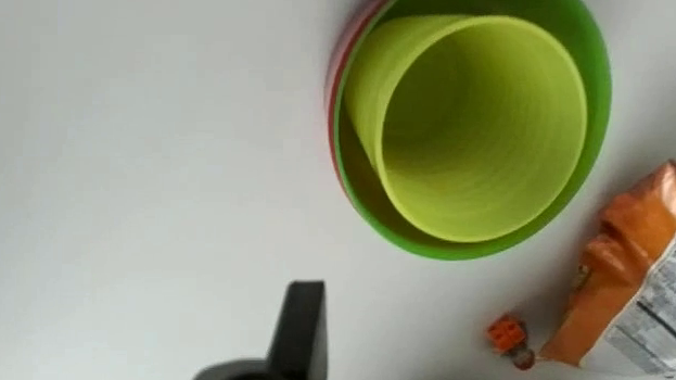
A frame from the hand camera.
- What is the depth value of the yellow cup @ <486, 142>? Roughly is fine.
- 35 centimetres
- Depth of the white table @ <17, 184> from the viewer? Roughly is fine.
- 33 centimetres
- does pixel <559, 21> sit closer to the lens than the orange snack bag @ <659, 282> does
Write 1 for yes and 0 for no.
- 1
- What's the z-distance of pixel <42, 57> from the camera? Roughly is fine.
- 32 centimetres
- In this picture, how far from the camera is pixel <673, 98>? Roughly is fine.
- 41 centimetres
